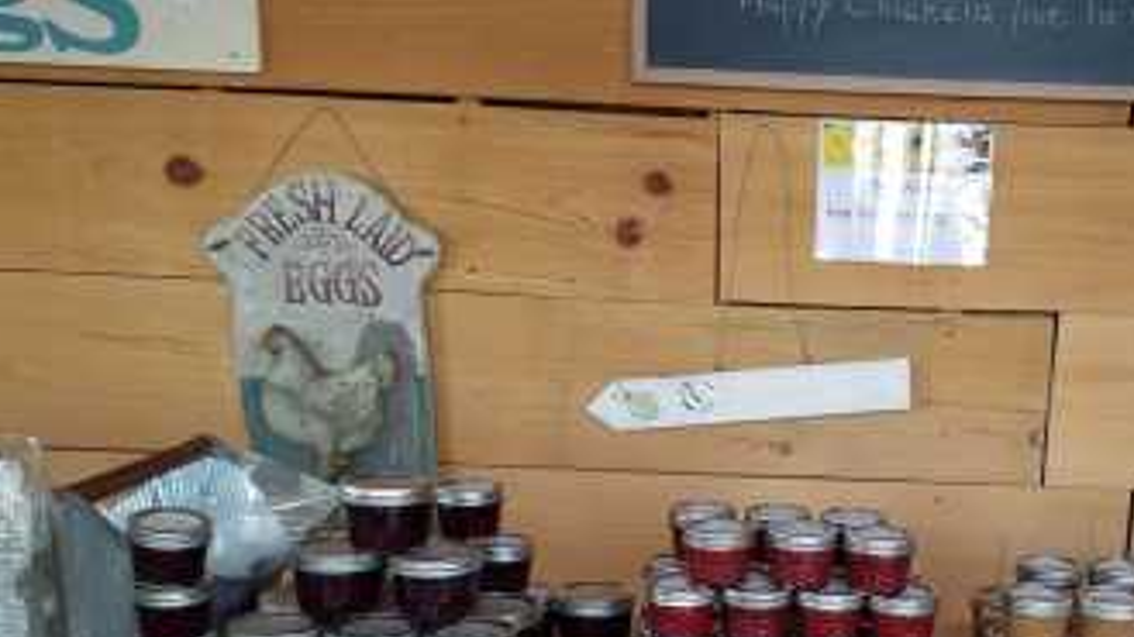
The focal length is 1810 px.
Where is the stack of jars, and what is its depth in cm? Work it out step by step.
Location: (787, 607)
Endpoints: (646, 597), (932, 618)
Apparent size = √((932 - 646)² + (618 - 597)²) = 287 px
Physical size ≈ 29.0 cm
Distance = focal length · physical size / apparent size = 1810 · 29.0 / 287 = 182.9 cm
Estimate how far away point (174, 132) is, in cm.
215.3
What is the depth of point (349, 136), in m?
2.153
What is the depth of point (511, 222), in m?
2.175
